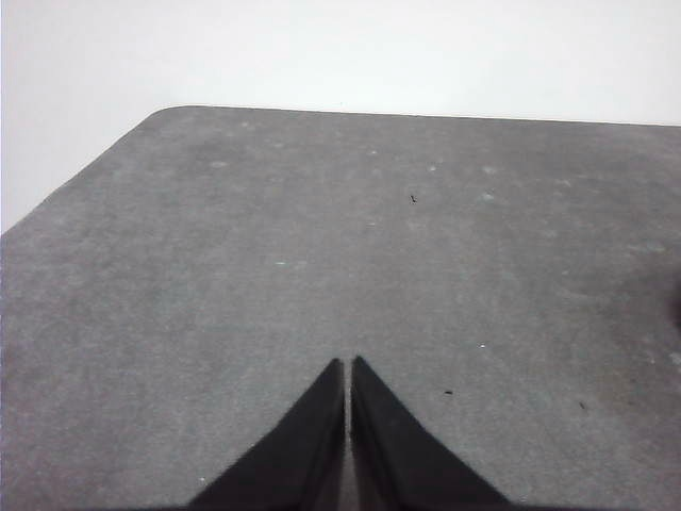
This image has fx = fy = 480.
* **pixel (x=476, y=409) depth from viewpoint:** 26 cm
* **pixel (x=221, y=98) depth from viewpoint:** 70 cm
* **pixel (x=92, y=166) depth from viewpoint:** 52 cm
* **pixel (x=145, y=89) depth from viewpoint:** 69 cm
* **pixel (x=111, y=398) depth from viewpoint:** 26 cm
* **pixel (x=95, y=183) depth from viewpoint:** 49 cm
